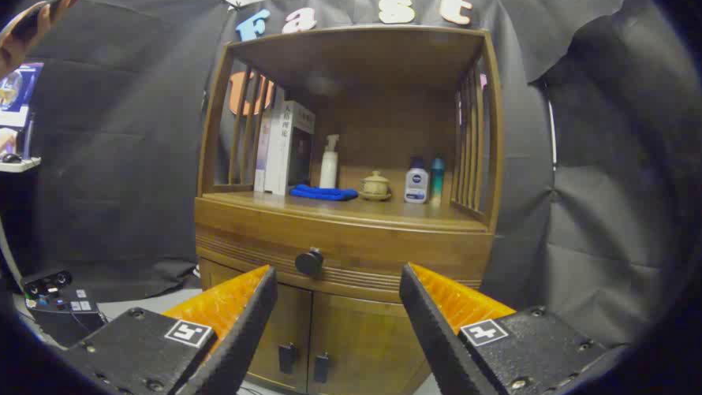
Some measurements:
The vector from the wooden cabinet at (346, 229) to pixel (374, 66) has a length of 44.4 cm.
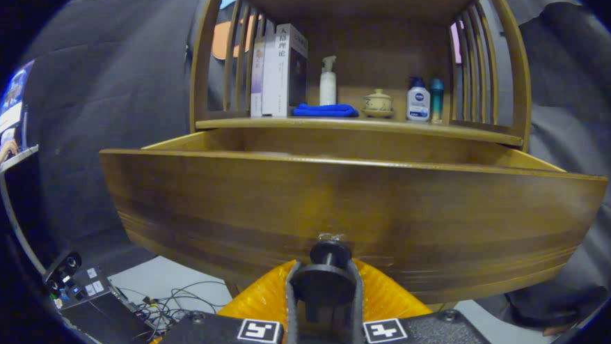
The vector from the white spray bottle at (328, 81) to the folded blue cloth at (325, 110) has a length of 13.1 cm.
